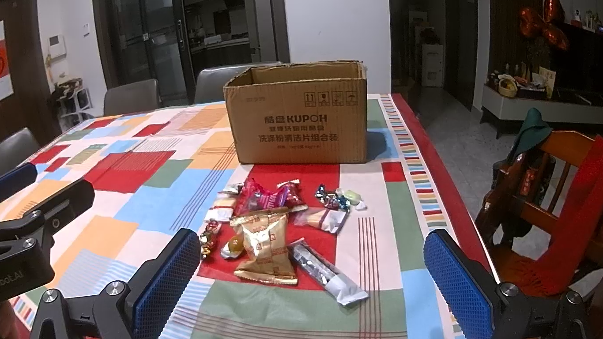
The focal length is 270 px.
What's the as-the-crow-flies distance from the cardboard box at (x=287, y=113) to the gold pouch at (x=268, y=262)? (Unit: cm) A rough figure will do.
about 25 centimeters
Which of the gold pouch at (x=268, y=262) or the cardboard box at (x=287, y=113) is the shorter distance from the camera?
the gold pouch
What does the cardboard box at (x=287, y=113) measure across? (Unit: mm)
about 229 millimeters
